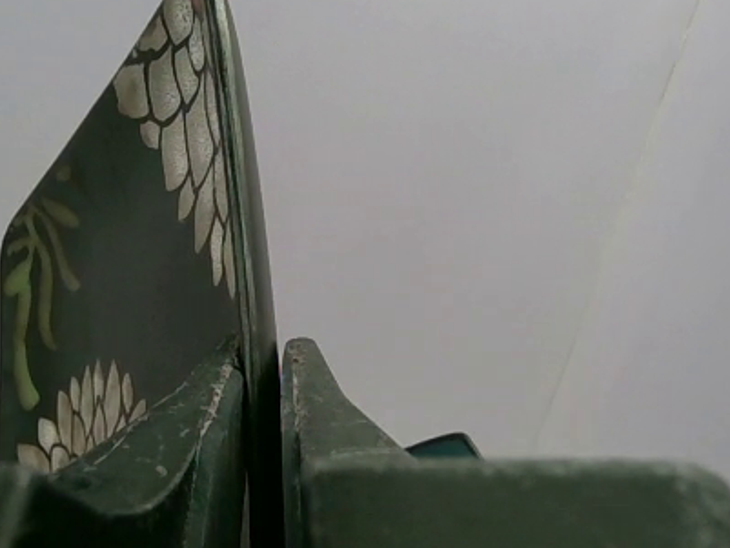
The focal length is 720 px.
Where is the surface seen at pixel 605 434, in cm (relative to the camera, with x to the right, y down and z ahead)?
(26.1, 17.5, 80.9)

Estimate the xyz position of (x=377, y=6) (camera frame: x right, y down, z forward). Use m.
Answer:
(0.009, -0.201, 0.537)

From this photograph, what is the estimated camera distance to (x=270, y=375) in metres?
0.13

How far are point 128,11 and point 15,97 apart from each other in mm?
88

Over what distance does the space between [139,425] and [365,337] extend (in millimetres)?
566

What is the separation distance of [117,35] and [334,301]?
0.930 feet

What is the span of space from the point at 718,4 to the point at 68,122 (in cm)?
61.7

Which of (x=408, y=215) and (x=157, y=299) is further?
(x=408, y=215)

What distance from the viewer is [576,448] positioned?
837mm

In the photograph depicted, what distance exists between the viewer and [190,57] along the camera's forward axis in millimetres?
176

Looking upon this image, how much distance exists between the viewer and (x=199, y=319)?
17.3 centimetres

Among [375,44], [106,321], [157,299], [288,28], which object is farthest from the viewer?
[375,44]

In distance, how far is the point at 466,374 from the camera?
76.3 centimetres

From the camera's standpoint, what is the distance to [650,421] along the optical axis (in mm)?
769

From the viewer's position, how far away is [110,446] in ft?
0.28

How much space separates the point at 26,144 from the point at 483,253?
43.2 cm

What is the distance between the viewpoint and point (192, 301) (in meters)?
0.18

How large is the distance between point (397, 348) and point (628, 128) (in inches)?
12.94

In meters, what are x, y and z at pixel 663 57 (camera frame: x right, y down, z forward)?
(0.295, -0.216, 0.738)

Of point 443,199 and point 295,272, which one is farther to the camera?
point 443,199

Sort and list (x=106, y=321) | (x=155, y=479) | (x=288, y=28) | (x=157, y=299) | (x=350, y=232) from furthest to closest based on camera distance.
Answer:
(x=350, y=232)
(x=288, y=28)
(x=106, y=321)
(x=157, y=299)
(x=155, y=479)

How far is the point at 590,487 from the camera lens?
0.04 meters

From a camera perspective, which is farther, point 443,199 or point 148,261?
point 443,199
